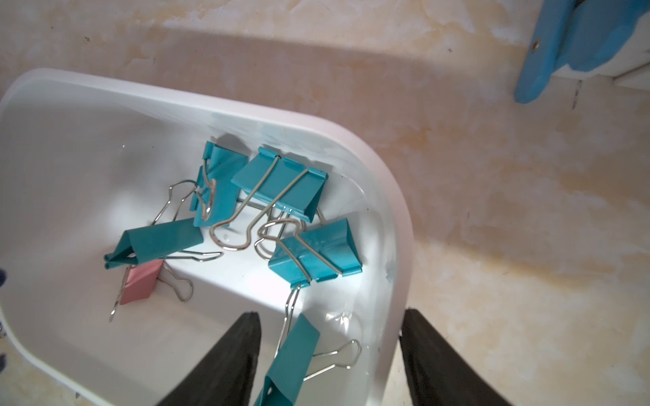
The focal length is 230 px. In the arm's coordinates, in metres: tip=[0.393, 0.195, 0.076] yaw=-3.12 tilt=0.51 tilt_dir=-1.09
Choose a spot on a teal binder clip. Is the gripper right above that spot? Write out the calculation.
Teal binder clip: pixel (319, 254)
Going straight down, the gripper lands at: (348, 277)
Gap right in the picture ≈ -0.016 m
Gap up in the picture ≈ 0.018 m
Picture right, in the arm's axes = (cos(yaw), sin(yaw)) = (cos(-3.12), sin(-3.12)) = (-1.000, -0.022)
Picture up, in the arm's axes = (-sin(yaw), cos(yaw)) = (0.022, -1.000)
Move = gap right × picture right + gap up × picture up = -0.016 × (-1.000, -0.022) + 0.018 × (0.022, -1.000) = (0.016, -0.018) m
Target = tip + move = (0.393, 0.195) + (0.016, -0.018) = (0.409, 0.177) m
Length of the move = √(0.016² + (-0.018)²) = 0.024 m
Lined up (within 0.02 m)? 0.024 ≥ 0.02, so no
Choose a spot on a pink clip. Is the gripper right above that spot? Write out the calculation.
Pink clip: pixel (143, 275)
Going straight down, the gripper lands at: (348, 277)
Gap right in the picture ≈ -0.170 m
Gap up in the picture ≈ -0.010 m
Picture right, in the arm's axes = (cos(yaw), sin(yaw)) = (cos(-3.12), sin(-3.12)) = (-1.000, -0.022)
Picture up, in the arm's axes = (-sin(yaw), cos(yaw)) = (0.022, -1.000)
Move = gap right × picture right + gap up × picture up = -0.170 × (-1.000, -0.022) + (-0.010) × (0.022, -1.000) = (0.170, 0.014) m
Target = tip + move = (0.393, 0.195) + (0.170, 0.014) = (0.563, 0.209) m
Length of the move = √(0.170² + 0.014²) = 0.171 m
Lined up (within 0.02 m)? 0.171 ≥ 0.02, so no
